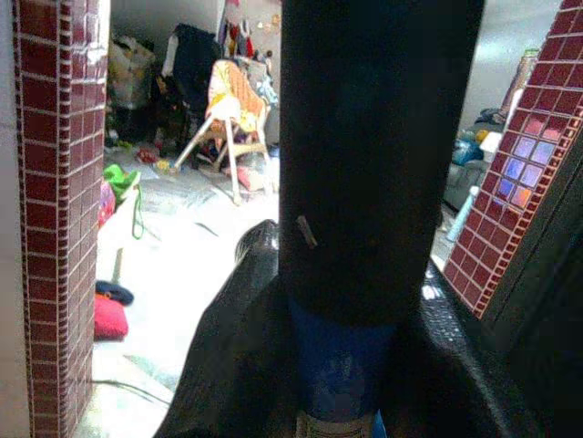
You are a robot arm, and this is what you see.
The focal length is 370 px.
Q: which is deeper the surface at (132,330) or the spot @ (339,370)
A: surface at (132,330)
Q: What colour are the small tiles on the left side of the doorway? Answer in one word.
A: Red
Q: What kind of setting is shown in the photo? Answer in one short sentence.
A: It is a cluttered room seen through a doorway.
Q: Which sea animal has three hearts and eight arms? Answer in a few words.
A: An octopus
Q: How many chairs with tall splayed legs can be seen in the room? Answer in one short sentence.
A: There is one chair with tall splayed legs.
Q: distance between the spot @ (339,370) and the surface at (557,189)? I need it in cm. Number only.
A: 77.7
